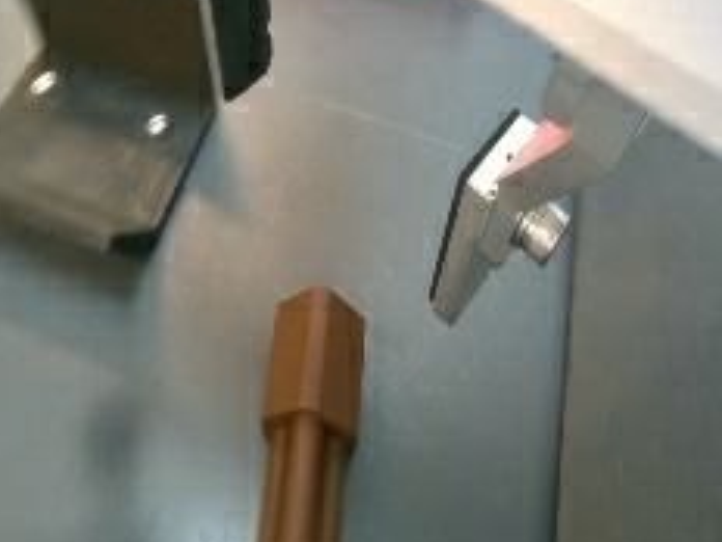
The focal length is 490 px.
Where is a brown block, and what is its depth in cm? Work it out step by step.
Pixel: (312, 409)
Edges: (269, 468), (343, 476)
Apparent size = √((343 − 269)² + (476 − 468)²) = 74 px
Physical size ≈ 2.9 cm
Distance from the camera = focal length × physical size ÷ apparent size = 490 × 2.9 ÷ 74 = 19.2 cm
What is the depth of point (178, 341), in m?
0.231
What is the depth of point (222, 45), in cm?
15.2
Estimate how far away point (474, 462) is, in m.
0.210
